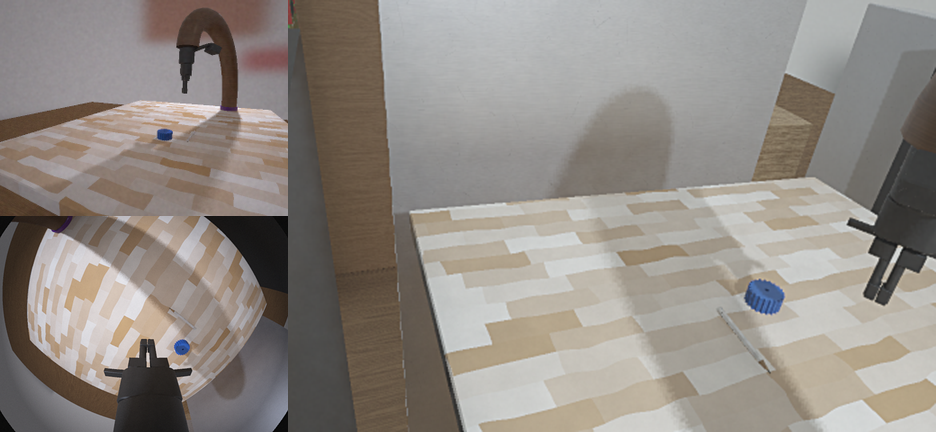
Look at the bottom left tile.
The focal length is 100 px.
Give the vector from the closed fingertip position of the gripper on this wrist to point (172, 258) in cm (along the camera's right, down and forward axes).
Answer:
(6.7, -19.5, 5.7)

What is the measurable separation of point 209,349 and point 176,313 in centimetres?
20.2

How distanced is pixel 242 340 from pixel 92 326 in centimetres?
60.6

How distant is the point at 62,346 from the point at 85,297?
0.831 feet

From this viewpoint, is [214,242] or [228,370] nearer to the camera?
[214,242]

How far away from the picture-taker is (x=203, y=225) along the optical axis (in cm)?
17.0

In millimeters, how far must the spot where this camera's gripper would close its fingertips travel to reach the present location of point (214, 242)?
339

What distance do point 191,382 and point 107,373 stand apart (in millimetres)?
454

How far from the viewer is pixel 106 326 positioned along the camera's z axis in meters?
0.296

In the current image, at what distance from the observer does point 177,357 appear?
0.337m

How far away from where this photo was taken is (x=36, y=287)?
0.779ft

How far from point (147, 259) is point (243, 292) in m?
0.349

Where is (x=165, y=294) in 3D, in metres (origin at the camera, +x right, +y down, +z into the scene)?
(0.055, -0.077, 0.258)

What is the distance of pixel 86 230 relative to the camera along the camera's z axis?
0.182m

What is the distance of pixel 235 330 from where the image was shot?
0.296 m

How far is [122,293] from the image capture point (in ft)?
0.849

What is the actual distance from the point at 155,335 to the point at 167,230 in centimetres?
29.8

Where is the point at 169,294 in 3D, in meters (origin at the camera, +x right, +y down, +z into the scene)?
(0.067, -0.077, 0.258)

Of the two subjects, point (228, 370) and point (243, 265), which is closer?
point (243, 265)

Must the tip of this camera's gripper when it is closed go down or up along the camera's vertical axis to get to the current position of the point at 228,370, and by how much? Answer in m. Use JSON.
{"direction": "down", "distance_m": 0.274}

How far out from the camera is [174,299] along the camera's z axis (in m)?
0.263

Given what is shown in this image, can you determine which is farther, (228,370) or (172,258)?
(228,370)

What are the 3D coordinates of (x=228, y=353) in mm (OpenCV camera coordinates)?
(370, 127, 338)

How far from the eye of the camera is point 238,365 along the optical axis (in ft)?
1.384
